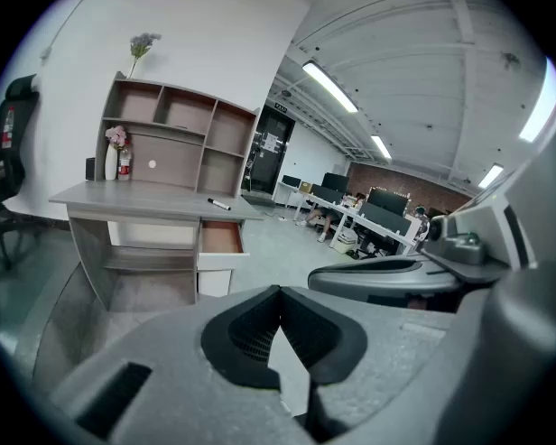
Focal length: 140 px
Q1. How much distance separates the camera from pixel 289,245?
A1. It's about 204 centimetres away.

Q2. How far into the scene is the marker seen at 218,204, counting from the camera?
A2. The marker seen at 218,204 sits about 63 centimetres away.

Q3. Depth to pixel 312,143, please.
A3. 406 centimetres, roughly.

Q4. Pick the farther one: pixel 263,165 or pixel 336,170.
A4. Pixel 336,170, I'd say.

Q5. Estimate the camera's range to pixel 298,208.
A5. That's 326 centimetres.

